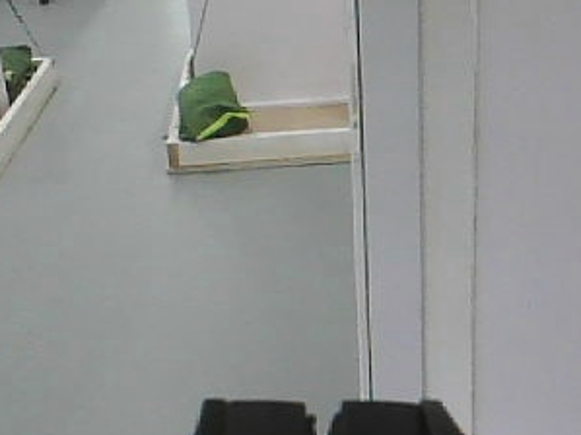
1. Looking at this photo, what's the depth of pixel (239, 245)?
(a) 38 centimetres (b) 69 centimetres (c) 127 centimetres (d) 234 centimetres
(d)
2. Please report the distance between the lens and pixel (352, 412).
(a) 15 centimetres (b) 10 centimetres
(b)
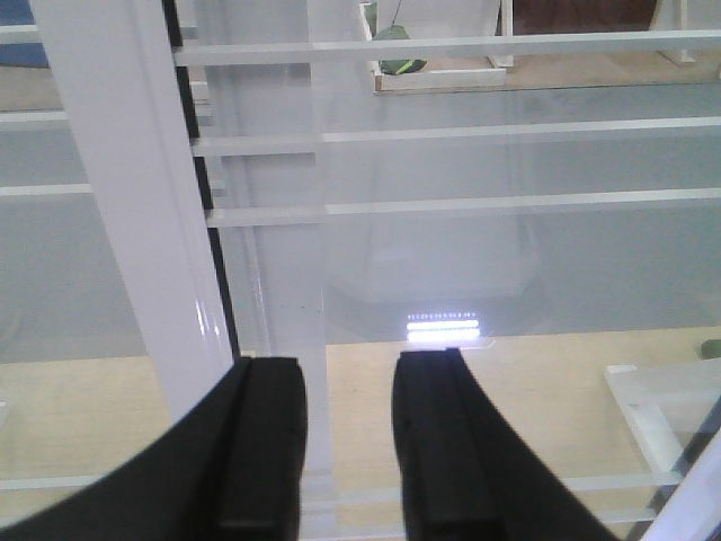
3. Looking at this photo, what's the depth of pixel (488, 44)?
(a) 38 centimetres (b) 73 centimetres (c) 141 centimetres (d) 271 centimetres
(a)
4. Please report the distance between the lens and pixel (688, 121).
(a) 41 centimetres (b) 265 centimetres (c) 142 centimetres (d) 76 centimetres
(a)
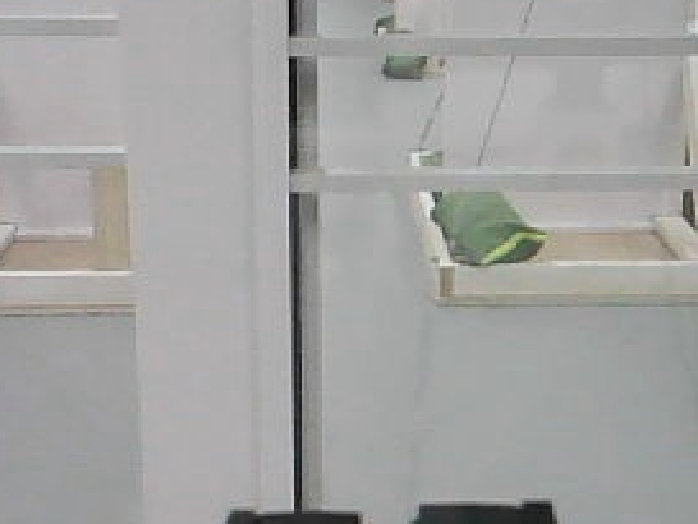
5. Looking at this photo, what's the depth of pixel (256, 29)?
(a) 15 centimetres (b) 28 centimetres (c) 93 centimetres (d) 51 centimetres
(d)
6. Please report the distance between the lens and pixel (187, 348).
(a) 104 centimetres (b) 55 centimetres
(b)
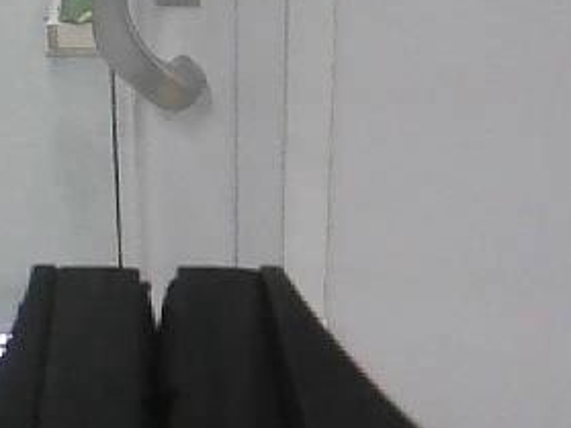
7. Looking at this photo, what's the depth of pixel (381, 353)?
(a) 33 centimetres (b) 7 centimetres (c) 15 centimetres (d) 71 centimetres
(d)
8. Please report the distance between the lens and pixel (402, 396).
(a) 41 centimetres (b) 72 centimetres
(b)
